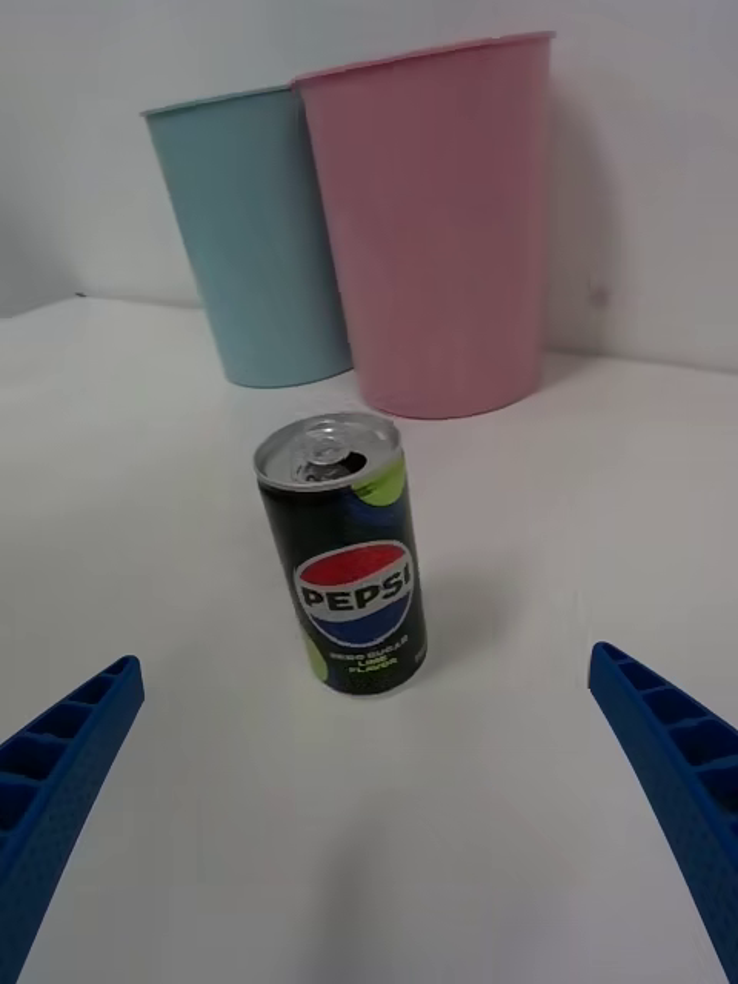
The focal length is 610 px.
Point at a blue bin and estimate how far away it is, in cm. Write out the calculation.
Location: (254, 231)
Edge pixels: (221, 97), (278, 387)
Span in the image = √((278 - 221)² + (387 - 97)²) = 296 px
Actual span ≈ 21.9 cm
Distance = focal length × actual span / span in the image = 610 × 21.9 / 296 = 45.1 cm
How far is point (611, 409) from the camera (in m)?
0.42
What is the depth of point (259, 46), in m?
0.56
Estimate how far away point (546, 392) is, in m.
0.46
